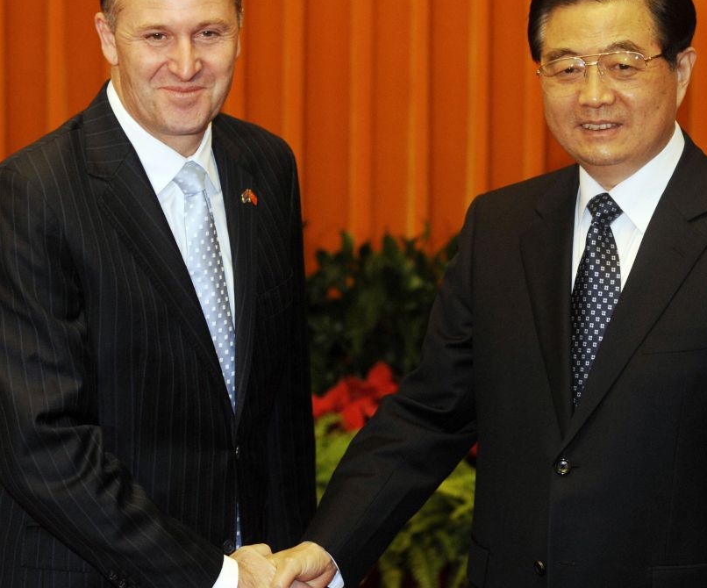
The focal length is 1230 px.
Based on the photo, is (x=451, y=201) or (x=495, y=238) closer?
(x=495, y=238)

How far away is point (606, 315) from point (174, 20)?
84 cm

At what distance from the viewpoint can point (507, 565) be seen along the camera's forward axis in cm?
196

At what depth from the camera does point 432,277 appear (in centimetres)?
447

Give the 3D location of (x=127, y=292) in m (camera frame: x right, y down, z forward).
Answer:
(-0.35, 0.00, 1.93)

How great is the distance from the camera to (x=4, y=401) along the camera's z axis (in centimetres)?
188

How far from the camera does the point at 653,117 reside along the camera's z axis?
6.49ft

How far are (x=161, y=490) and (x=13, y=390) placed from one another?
0.29 meters

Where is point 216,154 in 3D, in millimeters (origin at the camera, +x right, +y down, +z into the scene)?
(-244, -249, 2200)

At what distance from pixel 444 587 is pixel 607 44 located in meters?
2.06

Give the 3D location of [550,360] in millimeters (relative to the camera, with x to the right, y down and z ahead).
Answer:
(313, 105, 1949)

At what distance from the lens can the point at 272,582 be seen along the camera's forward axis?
2.07 meters

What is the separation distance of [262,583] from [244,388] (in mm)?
326

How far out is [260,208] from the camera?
2.21 m

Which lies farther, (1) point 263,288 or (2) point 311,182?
(2) point 311,182

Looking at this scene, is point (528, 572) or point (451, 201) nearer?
point (528, 572)

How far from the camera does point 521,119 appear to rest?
4712mm

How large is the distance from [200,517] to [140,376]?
0.26 metres

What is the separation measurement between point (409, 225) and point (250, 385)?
2812mm

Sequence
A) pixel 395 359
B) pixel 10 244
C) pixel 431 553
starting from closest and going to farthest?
1. pixel 10 244
2. pixel 431 553
3. pixel 395 359

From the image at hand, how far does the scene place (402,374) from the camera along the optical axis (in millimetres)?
4334

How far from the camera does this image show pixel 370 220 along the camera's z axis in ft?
15.9

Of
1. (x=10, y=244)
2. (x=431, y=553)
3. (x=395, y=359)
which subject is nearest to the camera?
(x=10, y=244)
